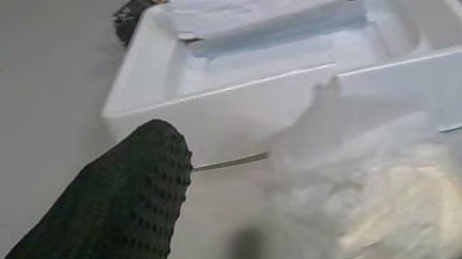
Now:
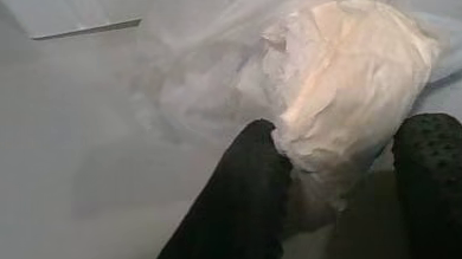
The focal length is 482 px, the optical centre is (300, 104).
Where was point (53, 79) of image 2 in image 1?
hidden
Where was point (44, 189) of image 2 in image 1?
out of view
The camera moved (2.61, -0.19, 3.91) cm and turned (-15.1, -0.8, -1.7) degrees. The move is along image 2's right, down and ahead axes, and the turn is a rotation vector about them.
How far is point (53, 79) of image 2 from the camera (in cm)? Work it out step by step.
Match in image 1: hidden, so can't triangulate
Depth ≈ 14.7 cm
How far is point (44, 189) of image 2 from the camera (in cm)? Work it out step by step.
Match in image 1: out of view, so can't triangulate
Depth ≈ 12.1 cm
